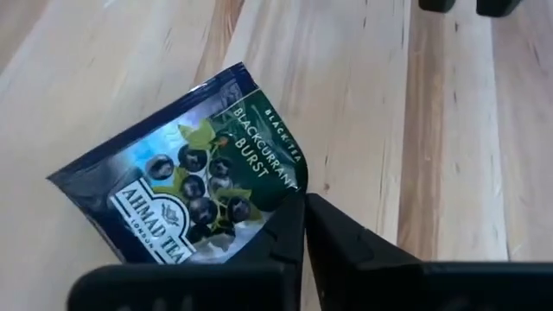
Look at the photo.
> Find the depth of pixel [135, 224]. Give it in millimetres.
Around 92 mm
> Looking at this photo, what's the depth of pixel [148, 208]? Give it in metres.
Around 0.093 m
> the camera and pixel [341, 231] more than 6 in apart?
No
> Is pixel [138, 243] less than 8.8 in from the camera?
Yes
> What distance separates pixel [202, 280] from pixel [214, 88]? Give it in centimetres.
Around 8.3 cm
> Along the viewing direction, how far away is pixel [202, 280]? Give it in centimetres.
Around 3.4 cm
